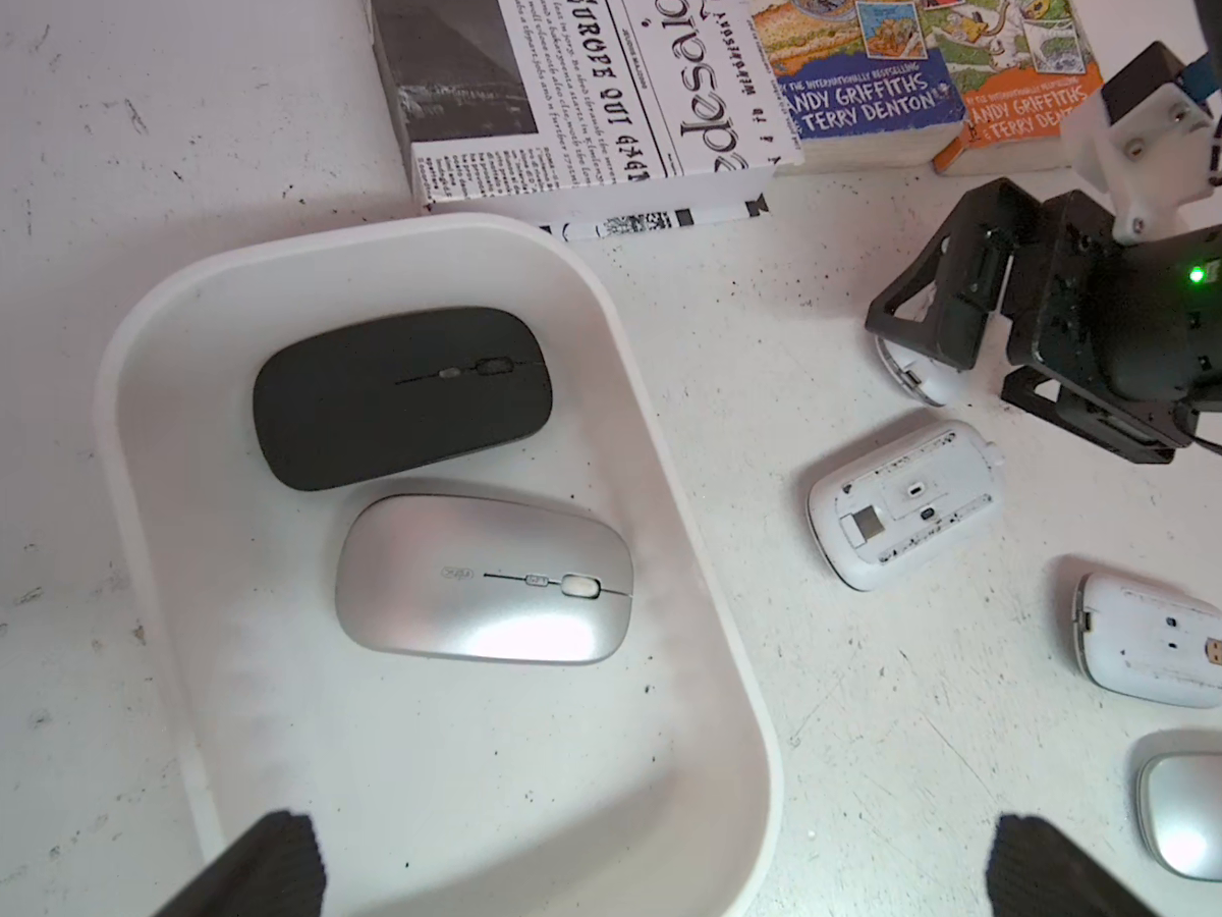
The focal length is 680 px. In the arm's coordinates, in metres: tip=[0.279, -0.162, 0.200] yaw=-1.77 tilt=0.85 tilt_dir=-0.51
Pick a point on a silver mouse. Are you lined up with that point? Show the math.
Silver mouse: pixel (465, 575)
Spot straight below the gripper: (520, 770)
Gap right in the image ≈ -0.026 m
Gap up in the image ≈ 0.065 m
Image right, in the arm's axes = (cos(yaw), sin(yaw)) = (cos(-1.77), sin(-1.77)) = (-0.198, -0.980)
Image up, in the arm's axes = (-sin(yaw), cos(yaw)) = (0.980, -0.198)
Move = gap right * image right + gap up * image up = -0.026 * (-0.198, -0.980) + 0.065 * (0.980, -0.198) = (0.069, 0.013) m
Goal = tip + move = (0.279, -0.162) + (0.069, 0.013) = (0.348, -0.149) m
Length of the move = sqrt(0.069^2 + 0.013^2) = 0.070 m
Lined up (within 0.02 m)? 0.070 >= 0.02, so no
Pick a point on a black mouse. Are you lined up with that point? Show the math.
Black mouse: pixel (384, 396)
Spot straight below the gripper: (520, 770)
Gap right in the image ≈ -0.063 m
Gap up in the image ≈ 0.129 m
Image right, in the arm's axes = (cos(yaw), sin(yaw)) = (cos(-1.77), sin(-1.77)) = (-0.198, -0.980)
Image up, in the arm's axes = (-sin(yaw), cos(yaw)) = (0.980, -0.198)
Move = gap right * image right + gap up * image up = -0.063 * (-0.198, -0.980) + 0.129 * (0.980, -0.198) = (0.139, 0.036) m
Goal = tip + move = (0.279, -0.162) + (0.139, 0.036) = (0.418, -0.126) m
Length of the move = sqrt(0.139^2 + 0.036^2) = 0.144 m
Lined up (within 0.02 m)? 0.144 >= 0.02, so no
